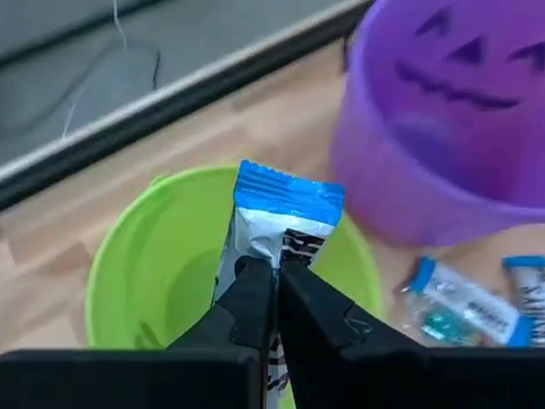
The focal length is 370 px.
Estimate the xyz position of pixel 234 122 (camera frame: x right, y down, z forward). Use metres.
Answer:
(-0.037, -0.078, 0.349)

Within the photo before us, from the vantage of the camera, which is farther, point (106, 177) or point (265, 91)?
point (265, 91)

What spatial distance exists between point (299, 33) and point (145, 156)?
0.20 meters

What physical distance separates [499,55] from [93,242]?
357 mm

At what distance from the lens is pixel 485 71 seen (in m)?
0.31

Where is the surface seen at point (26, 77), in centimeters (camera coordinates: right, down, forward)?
(-93.8, -48.5, 132.1)

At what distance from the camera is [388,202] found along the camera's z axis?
24.6cm

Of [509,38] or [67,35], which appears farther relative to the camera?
[67,35]

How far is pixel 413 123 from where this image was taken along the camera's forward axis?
1.158ft

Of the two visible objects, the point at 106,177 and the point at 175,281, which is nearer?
the point at 175,281

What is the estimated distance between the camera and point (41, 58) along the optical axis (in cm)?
135.6

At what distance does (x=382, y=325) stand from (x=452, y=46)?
30.6 centimetres

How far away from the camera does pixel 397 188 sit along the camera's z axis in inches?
8.62

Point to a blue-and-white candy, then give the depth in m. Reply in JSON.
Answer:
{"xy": [278, 227], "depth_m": 0.098}

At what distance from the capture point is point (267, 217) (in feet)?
0.32

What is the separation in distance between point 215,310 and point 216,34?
1.56m

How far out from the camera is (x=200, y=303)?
27.0 centimetres

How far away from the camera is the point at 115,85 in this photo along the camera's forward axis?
4.384ft
